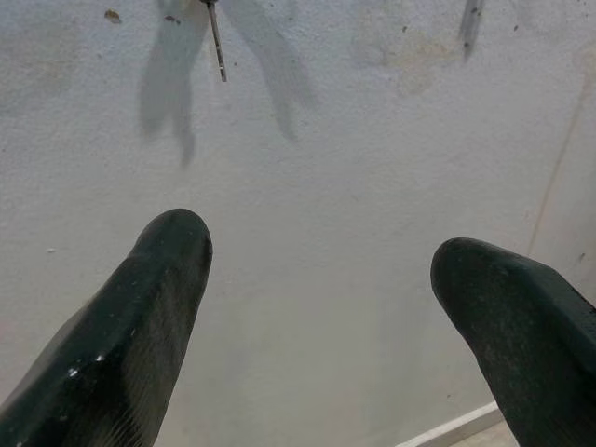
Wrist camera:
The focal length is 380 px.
Let me check the distance from the surface at (270, 424) to the surface at (271, 119). Reply in plain English. I get 0.417 m.
How far is the surface at (270, 424) from where the picture was taken? Reply in plain English. Maybe 0.511 m.
What's the distance from my viewpoint to the surface at (319, 73)? Reply in plain English. It's about 0.279 m away.
Judging from the image, how far is the surface at (362, 344) from the surface at (74, 297)? Reply in plain English. Straight line: 0.329 m.
Please tell me the depth of the surface at (74, 297) as seen from the camera. Reply in plain English. Depth: 0.310 m.
Is it the case that the surface at (196, 161) is closer to the camera than the surface at (446, 142)? yes
Is the surface at (271, 119) more distant from the camera than 0.45 m? no
